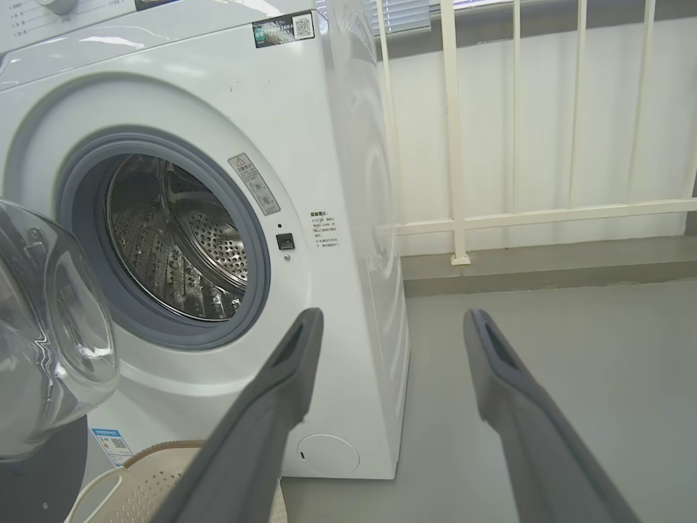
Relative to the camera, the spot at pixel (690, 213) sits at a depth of 113 centimetres.
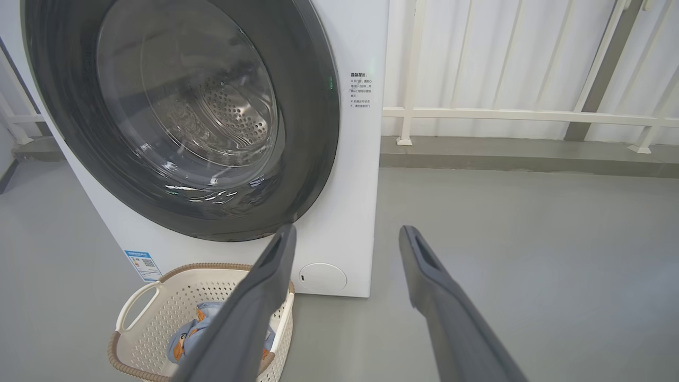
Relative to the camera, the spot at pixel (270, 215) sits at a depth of 44 centimetres.
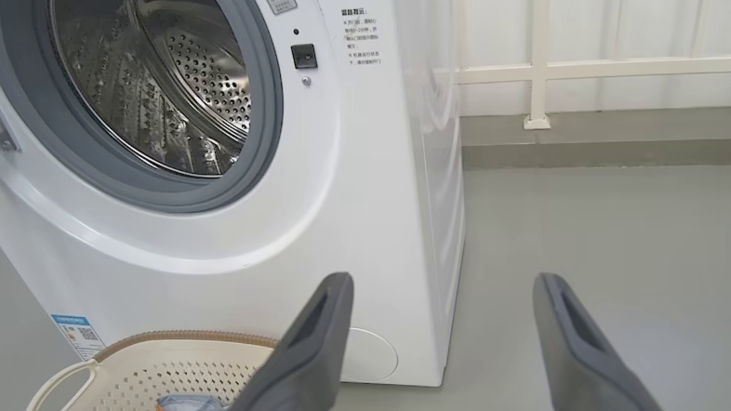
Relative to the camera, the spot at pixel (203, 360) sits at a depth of 63 centimetres.
